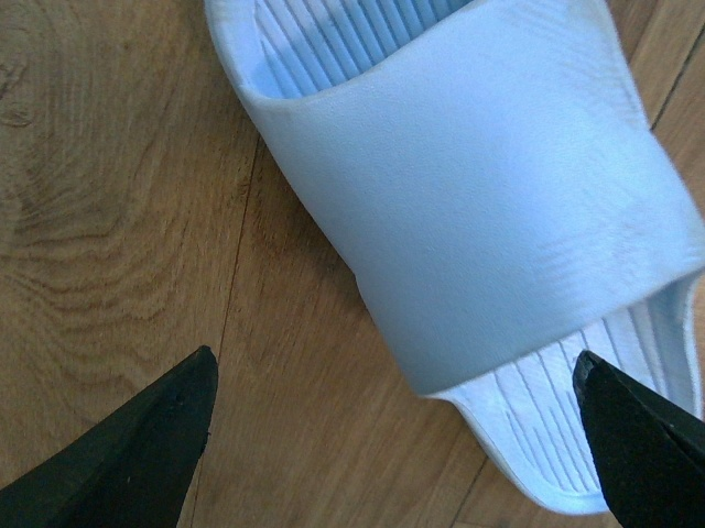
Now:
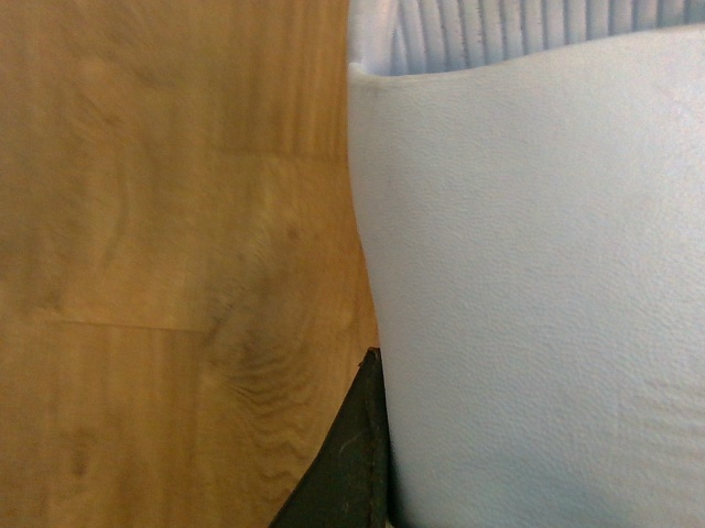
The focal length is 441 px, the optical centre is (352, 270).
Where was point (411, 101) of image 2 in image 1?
moved
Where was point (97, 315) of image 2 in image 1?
out of view
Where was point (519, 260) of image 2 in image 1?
moved
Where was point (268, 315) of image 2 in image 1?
[69, 140]
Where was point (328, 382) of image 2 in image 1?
[196, 288]
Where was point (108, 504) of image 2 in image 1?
out of view
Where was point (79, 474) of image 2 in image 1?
out of view
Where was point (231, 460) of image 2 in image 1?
[23, 393]
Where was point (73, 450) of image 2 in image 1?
out of view
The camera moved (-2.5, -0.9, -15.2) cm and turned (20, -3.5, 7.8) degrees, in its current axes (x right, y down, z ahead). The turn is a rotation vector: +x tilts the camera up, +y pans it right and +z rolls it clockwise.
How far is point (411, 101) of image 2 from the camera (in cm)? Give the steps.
In image 1: it moved, so can't triangulate
Depth by eye ≈ 6.8 cm
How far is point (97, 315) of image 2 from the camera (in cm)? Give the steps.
In image 1: out of view, so can't triangulate
Depth by eye ≈ 30.3 cm
